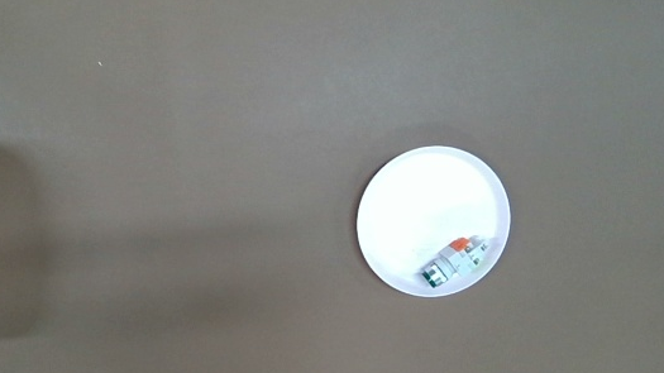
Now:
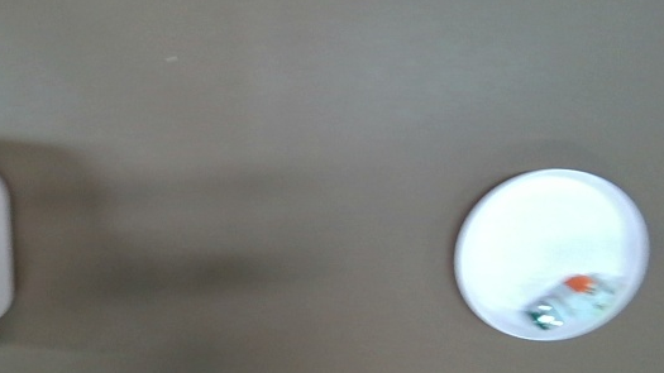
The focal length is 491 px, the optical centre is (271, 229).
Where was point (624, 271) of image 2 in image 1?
[495, 230]
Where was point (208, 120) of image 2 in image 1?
[133, 117]
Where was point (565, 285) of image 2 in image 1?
[450, 246]
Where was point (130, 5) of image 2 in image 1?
[60, 18]
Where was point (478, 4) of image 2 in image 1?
[357, 11]
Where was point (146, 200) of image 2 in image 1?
[80, 191]
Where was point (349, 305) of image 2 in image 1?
[268, 276]
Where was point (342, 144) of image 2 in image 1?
[251, 133]
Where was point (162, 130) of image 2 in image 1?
[93, 127]
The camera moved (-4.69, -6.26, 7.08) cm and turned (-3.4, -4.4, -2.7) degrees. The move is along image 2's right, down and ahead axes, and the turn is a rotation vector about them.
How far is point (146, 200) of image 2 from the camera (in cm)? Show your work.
Match in image 1: (80, 191)
Lens distortion: small
Without the rotation = (80, 191) rotated by (3.4, 4.4, 2.7) degrees = (124, 155)
Parallax in y = 155 - 200 = -45 px
Pixels from centre = 155 - 229 = -74 px
Depth = (focal length * move down - pixels from centre * move ahead) / parallax = (491 * (-6.26) - (-74) * 7.08) / (-45) = (-3073.66 - (-523.92)) / (-45) = -2549.74 / (-45) = 56.7 cm
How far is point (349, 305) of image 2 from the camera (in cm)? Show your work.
Match in image 1: (268, 276)
Lens distortion: small
Without the rotation = (268, 276) rotated by (3.4, 4.4, 2.7) degrees = (304, 247)
Parallax in y = 247 - 305 = -58 px
Pixels from centre = 247 - 229 = 18 px
Depth = (focal length * move down - pixels from centre * move ahead) / parallax = (491 * (-6.26) - 18 * 7.08) / (-58) = (-3073.66 - 127.44) / (-58) = -3201.1 / (-58) = 55.2 cm
